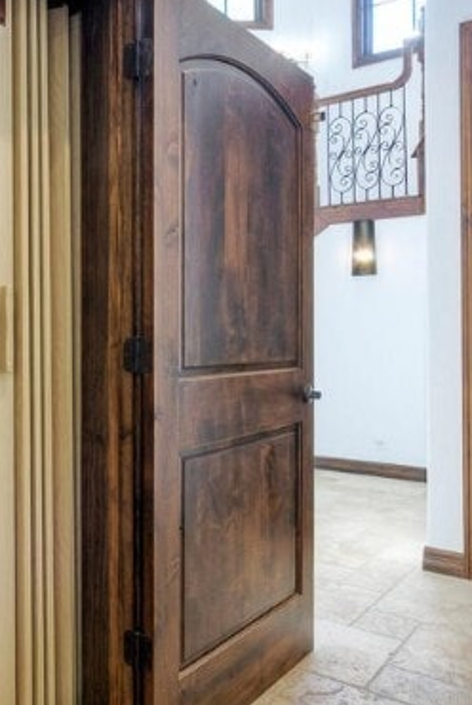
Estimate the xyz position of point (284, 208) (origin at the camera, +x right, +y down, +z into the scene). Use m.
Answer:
(0.15, -0.48, 2.31)

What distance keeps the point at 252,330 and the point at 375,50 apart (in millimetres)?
5276

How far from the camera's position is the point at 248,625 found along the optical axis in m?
2.13

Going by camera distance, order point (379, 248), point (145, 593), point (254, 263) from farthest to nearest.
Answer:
point (379, 248), point (254, 263), point (145, 593)

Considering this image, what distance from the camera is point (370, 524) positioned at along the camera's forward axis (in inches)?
170

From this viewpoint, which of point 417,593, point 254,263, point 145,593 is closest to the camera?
point 145,593

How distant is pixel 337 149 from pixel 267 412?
471cm

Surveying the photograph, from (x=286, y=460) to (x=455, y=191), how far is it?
1769mm

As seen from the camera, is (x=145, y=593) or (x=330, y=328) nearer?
(x=145, y=593)

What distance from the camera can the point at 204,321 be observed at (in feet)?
6.29

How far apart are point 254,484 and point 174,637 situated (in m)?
0.55

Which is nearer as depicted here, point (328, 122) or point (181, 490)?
point (181, 490)

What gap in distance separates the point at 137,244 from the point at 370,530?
2.99 metres

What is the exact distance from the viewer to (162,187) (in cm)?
172

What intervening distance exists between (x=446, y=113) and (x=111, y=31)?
84.5 inches

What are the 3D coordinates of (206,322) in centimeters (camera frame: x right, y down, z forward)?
(-9, -8, 192)

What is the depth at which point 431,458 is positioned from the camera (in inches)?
135

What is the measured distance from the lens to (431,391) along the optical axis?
11.3 ft

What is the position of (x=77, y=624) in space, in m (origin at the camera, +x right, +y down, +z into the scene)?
(-0.45, 0.76, 1.86)

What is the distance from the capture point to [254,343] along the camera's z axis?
7.01ft

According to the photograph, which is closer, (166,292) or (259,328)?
(166,292)

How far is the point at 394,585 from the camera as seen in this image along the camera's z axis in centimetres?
325

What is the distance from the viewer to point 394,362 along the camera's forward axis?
589cm
